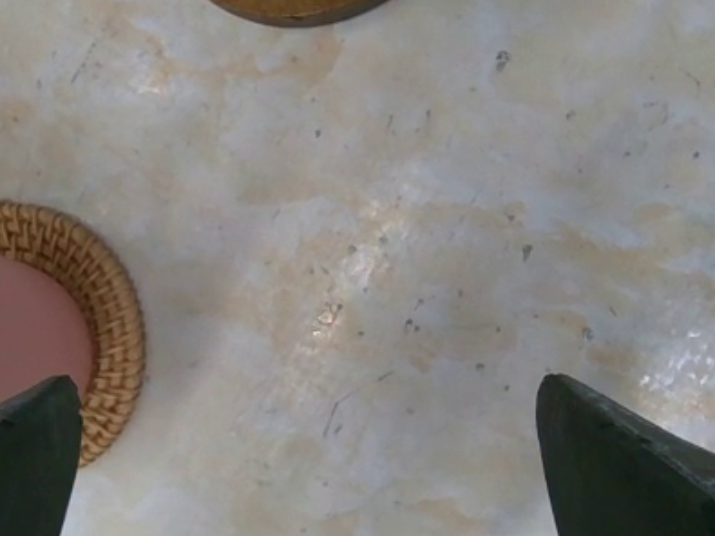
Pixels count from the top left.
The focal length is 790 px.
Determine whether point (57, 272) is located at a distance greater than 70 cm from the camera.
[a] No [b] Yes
a
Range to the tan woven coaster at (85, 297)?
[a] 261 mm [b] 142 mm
a
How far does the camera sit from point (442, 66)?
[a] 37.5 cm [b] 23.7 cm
b
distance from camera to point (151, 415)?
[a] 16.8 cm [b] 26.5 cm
b
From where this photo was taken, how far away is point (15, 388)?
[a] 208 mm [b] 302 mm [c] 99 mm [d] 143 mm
a
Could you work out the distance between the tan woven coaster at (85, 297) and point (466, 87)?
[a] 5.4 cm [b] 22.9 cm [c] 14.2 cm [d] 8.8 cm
c
